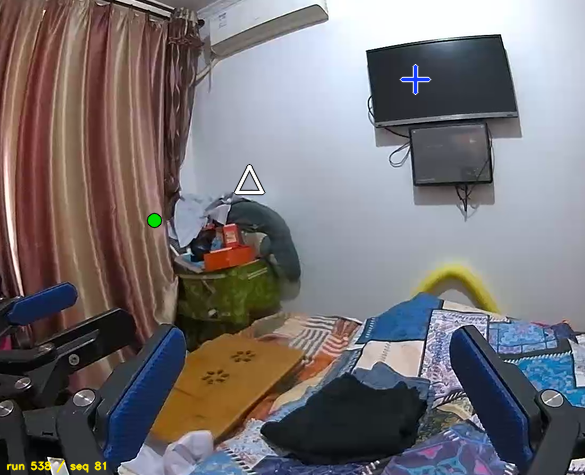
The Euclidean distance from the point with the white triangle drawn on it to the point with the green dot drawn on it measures 0.65 metres.
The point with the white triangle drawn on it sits 2.06 metres from the camera.
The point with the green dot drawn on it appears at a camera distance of 1.81 metres.
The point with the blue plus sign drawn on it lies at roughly 1.39 metres from the camera.
